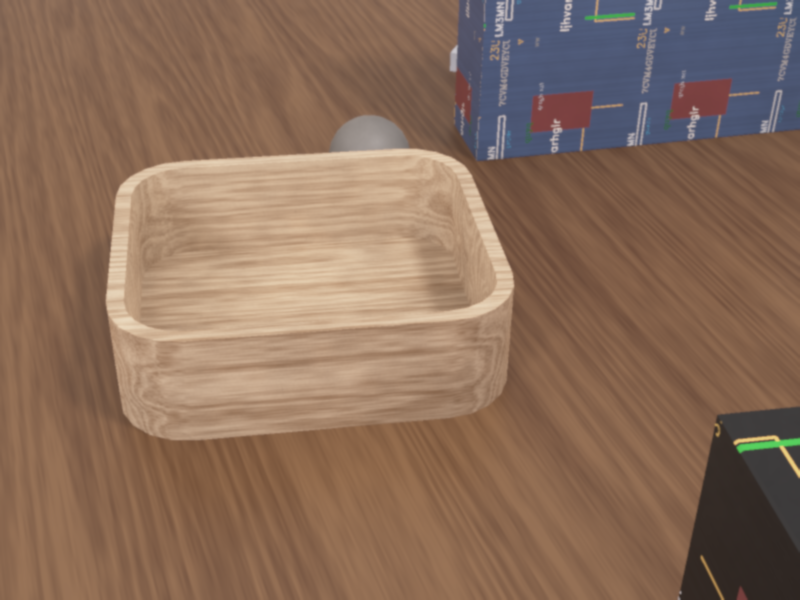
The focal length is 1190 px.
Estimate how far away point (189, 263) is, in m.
0.675
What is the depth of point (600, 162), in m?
0.790
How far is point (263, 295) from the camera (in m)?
0.649
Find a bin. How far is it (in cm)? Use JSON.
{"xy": [305, 270], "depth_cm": 67.0}
